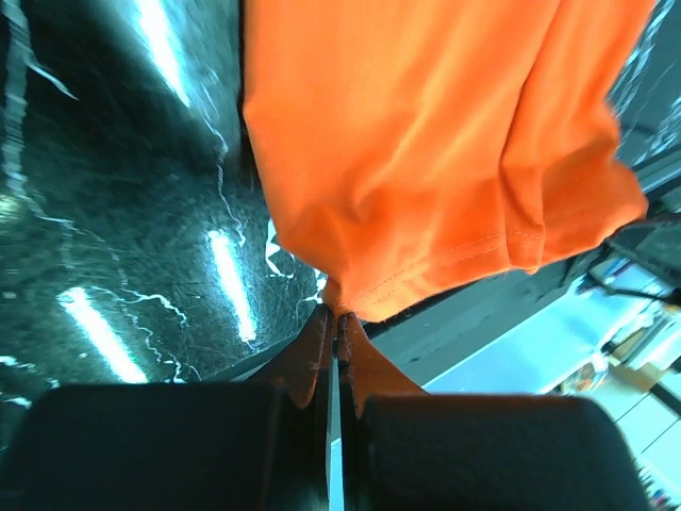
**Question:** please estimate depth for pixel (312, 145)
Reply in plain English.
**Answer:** The camera is separated from pixel (312, 145) by 14.7cm.

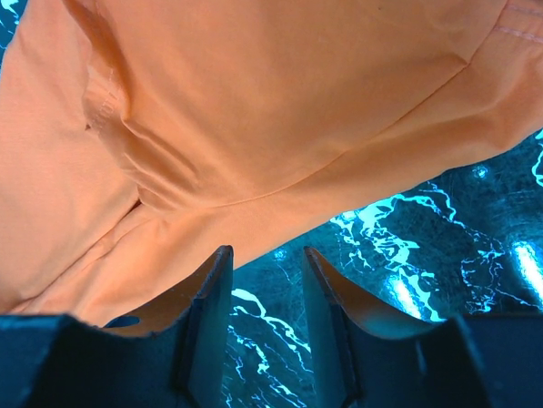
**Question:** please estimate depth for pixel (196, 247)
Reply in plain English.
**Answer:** The camera is separated from pixel (196, 247) by 25.8cm.

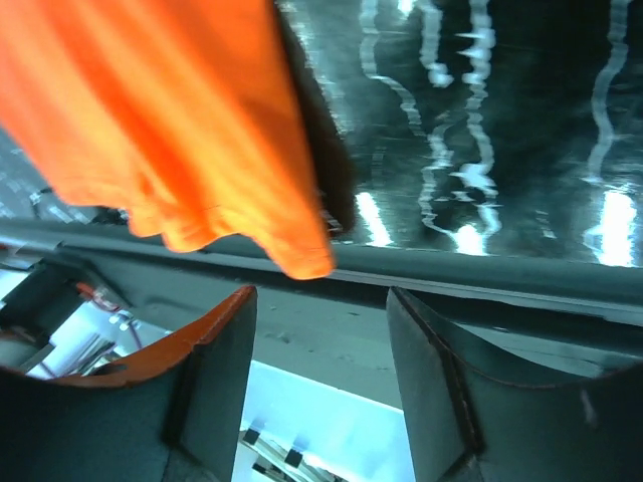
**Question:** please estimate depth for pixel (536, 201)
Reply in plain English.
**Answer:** The camera is separated from pixel (536, 201) by 11.1cm.

